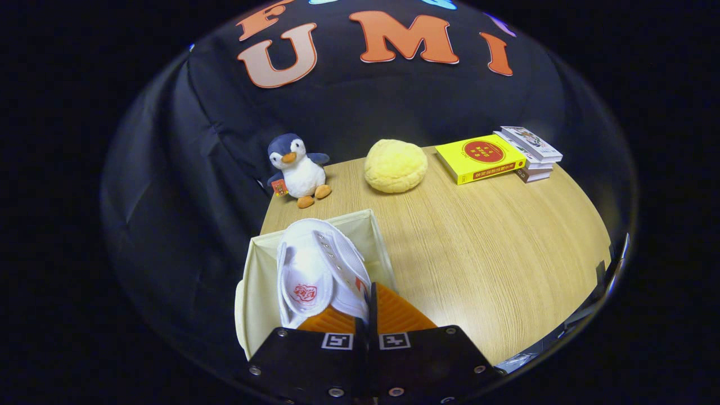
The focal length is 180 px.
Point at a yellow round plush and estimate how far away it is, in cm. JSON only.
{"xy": [396, 162], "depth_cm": 40.6}
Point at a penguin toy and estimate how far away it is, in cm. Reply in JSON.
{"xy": [298, 163], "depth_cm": 44.6}
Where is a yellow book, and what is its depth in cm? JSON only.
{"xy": [478, 158], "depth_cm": 44.1}
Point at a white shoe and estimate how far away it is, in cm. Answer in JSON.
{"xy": [331, 273], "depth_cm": 12.2}
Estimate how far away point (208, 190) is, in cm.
59.4
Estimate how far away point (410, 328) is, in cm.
7.8
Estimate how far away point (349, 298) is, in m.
0.108
